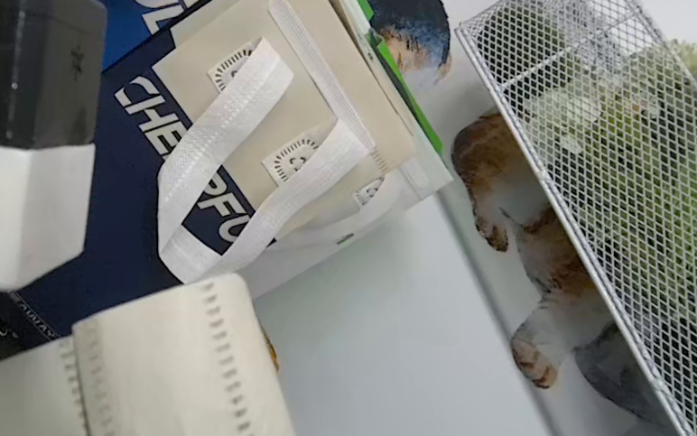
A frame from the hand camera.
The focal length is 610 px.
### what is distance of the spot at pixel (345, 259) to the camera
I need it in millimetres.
635 millimetres

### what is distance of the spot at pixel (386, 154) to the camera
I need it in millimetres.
333 millimetres

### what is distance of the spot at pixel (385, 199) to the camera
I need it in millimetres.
470 millimetres

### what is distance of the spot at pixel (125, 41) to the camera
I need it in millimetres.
370 millimetres

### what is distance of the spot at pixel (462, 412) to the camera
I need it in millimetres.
585 millimetres

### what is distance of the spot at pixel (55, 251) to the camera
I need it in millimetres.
88 millimetres

